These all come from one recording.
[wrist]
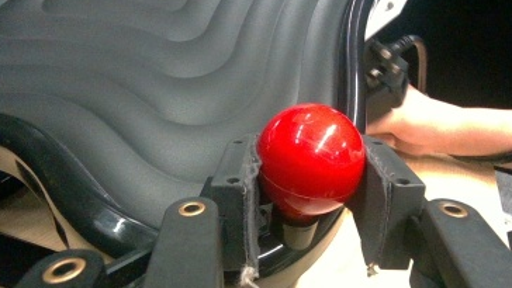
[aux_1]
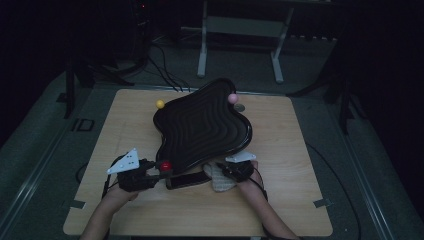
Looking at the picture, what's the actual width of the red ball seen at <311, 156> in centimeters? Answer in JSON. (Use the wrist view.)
{"answer_cm": 3.2}

